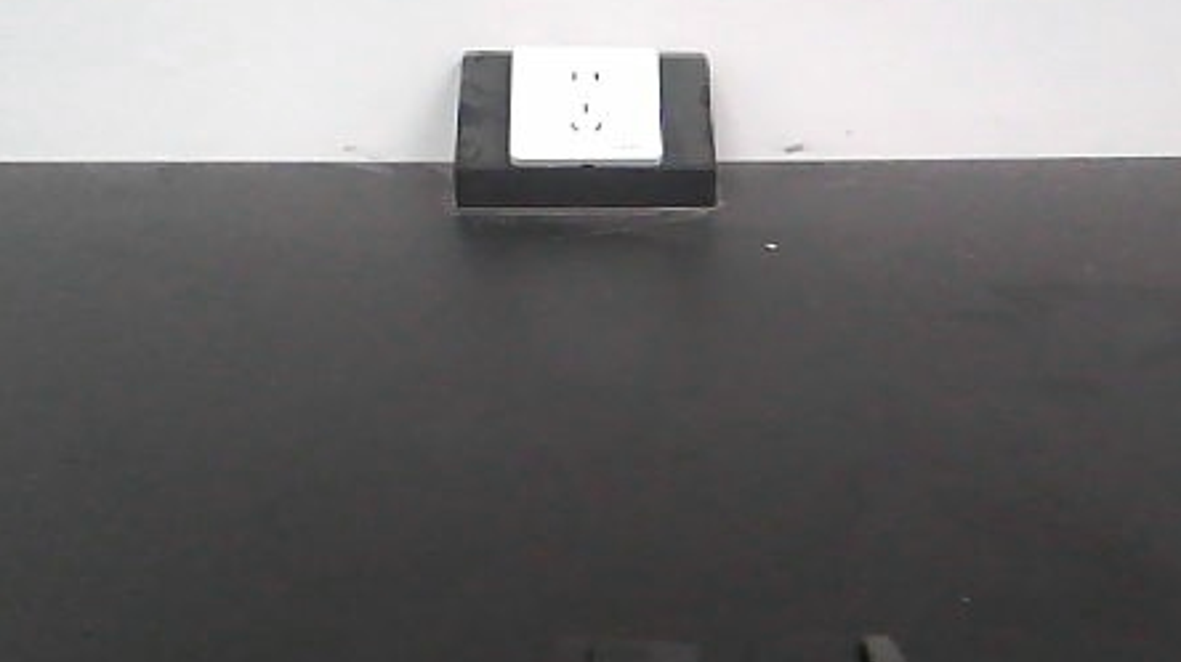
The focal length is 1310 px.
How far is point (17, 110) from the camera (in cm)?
77.4
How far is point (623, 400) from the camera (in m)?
0.531
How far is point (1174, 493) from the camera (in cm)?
47.8
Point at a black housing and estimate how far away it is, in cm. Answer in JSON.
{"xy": [482, 134], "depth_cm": 73.9}
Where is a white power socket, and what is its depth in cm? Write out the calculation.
Pixel: (581, 107)
Edges: (512, 106), (660, 106)
Span in the image = 660 - 512 = 148 px
Actual span: about 8.4 cm
Distance = focal length * actual span / span in the image = 1310 * 8.4 / 148 = 74.4 cm
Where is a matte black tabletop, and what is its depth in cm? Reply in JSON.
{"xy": [1145, 402], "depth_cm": 54.1}
